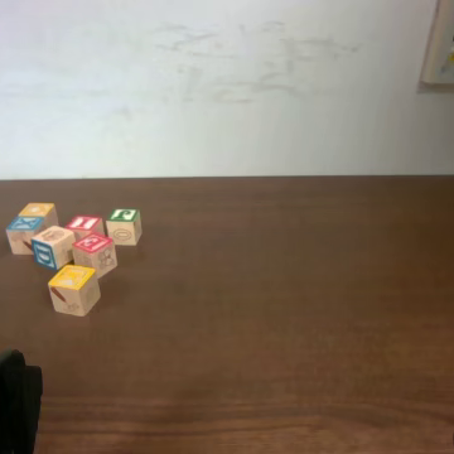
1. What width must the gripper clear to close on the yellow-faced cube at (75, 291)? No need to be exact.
38 millimeters
